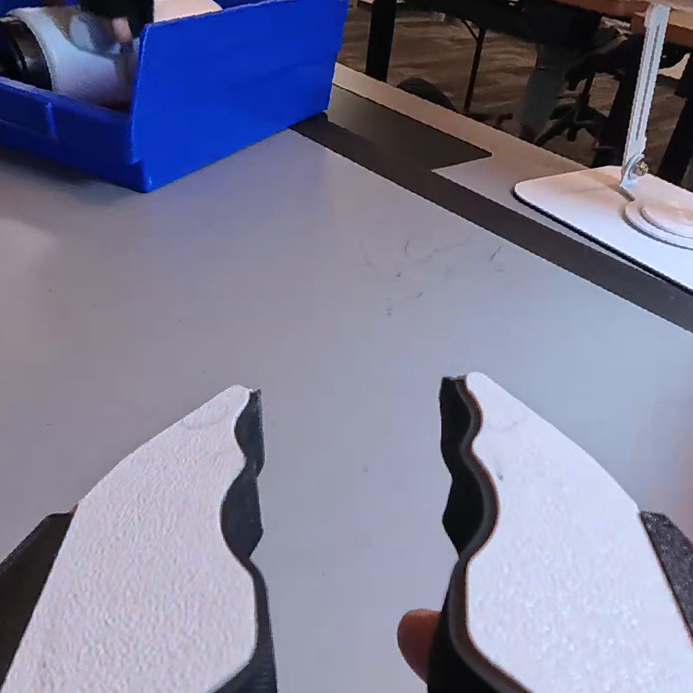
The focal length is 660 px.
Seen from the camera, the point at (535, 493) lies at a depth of 9.3 centimeters.
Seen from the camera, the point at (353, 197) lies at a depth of 50.6 centimeters.
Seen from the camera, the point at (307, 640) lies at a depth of 20.0 centimeters.
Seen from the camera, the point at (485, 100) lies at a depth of 368.9 centimeters.
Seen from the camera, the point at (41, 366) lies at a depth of 30.2 centimeters.
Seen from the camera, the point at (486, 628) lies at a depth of 7.1 centimeters.
